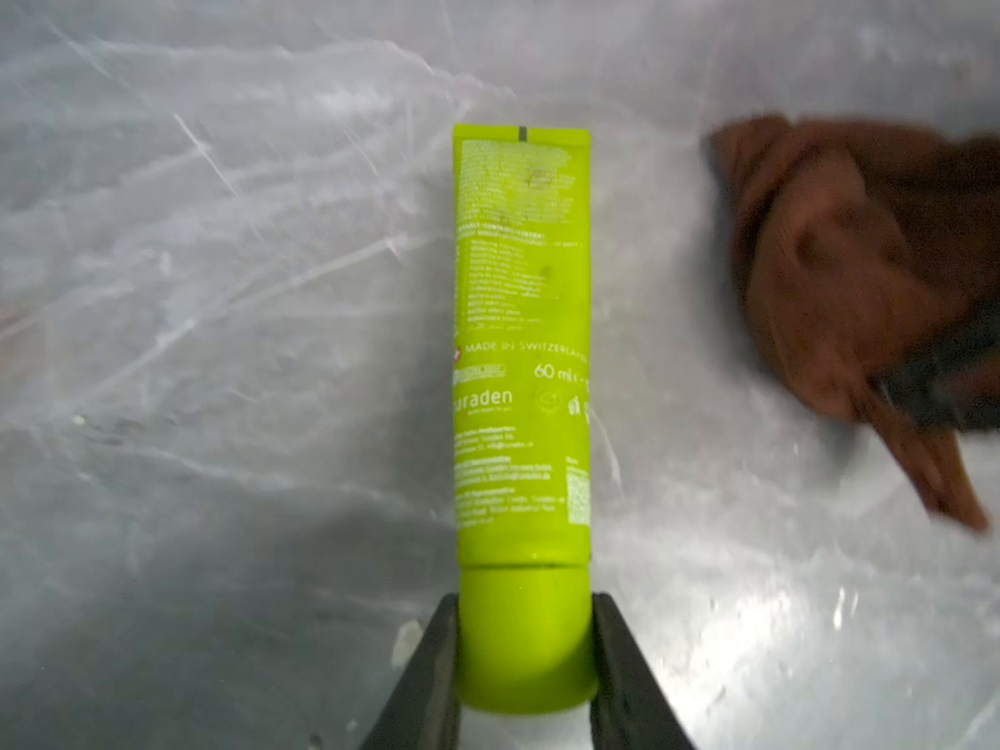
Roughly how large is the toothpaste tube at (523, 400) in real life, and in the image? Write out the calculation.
Actual size ≈ 13.2 cm
Edges: (519, 126), (528, 714)
Size in the image = sqrt((528 - 519)^2 + (714 - 126)^2) = 588 px
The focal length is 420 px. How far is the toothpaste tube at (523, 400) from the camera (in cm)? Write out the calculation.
Depth = focal length * actual size / size in the image = 420 * 13.2 / 588 = 9.4 cm
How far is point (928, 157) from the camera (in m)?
0.166
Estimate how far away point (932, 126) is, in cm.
21.3
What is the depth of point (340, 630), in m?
0.134
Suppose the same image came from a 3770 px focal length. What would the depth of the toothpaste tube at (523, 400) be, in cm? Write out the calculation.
Depth = focal length * actual size / size in the image = 3770 * 13.2 / 588 = 84.6 cm
